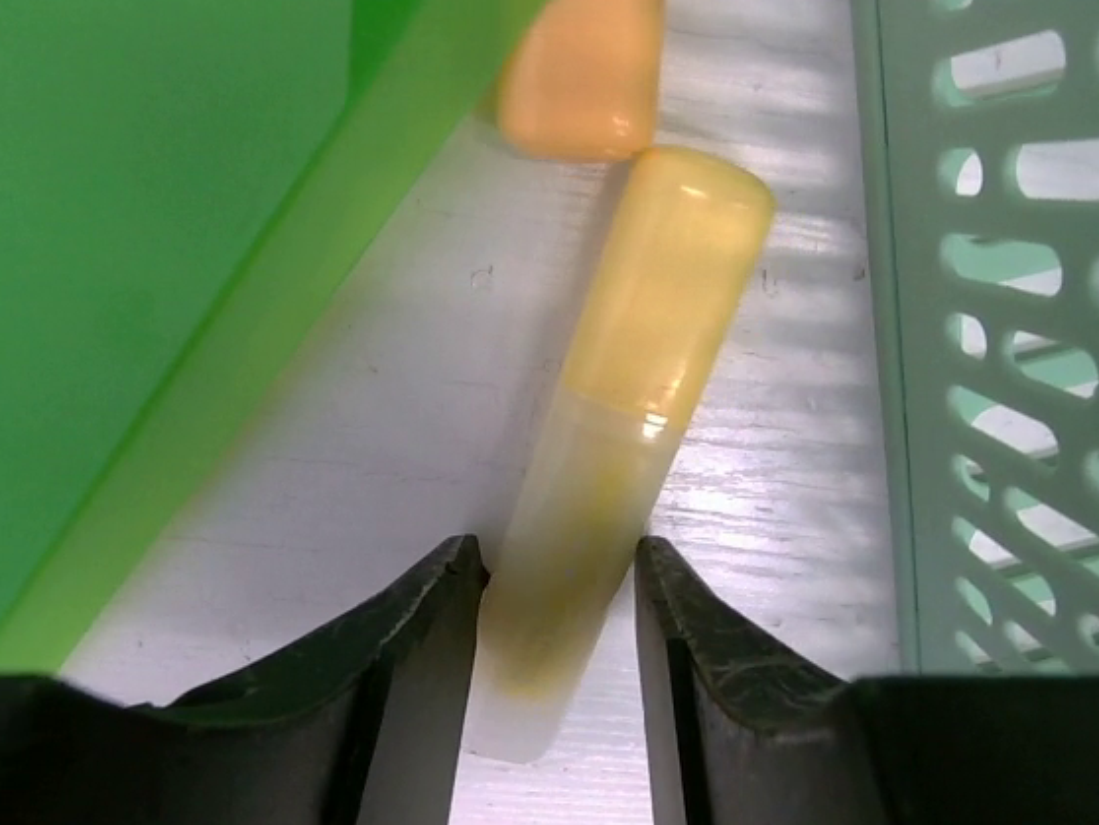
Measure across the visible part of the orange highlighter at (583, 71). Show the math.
True size ≈ 2.3 cm
Edges: (506, 65), (659, 77)
Size in pixels = √((659 − 506)² + (77 − 65)²) = 153 px
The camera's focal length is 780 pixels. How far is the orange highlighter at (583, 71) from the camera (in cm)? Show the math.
Distance from the camera = focal length × true size / size in pixels = 780 × 2.3 / 153 = 11.7 cm
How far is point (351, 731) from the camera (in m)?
0.073
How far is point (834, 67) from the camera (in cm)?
12.6
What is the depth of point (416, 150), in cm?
12.1
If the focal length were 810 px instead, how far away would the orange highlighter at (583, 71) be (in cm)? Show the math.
Distance from the camera = focal length × true size / size in pixels = 810 × 2.3 / 153 = 12.2 cm
